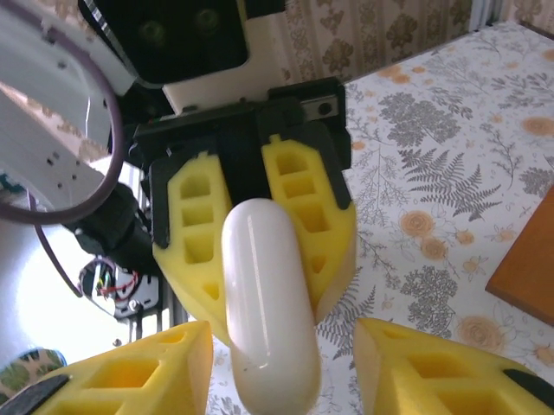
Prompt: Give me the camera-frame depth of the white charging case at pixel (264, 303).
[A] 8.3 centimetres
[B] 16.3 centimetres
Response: [A]

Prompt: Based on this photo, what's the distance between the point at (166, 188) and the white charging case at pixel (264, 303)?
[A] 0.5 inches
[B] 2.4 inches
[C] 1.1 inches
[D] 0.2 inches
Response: [B]

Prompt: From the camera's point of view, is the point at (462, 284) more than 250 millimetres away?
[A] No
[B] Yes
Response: [B]

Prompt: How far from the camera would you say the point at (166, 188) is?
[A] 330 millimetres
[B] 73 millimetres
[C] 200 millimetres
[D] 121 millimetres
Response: [D]

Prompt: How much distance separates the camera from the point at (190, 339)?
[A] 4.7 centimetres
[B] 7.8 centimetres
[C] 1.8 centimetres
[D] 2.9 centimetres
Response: [B]

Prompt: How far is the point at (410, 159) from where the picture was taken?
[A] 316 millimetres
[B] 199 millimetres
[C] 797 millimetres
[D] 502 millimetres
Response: [D]

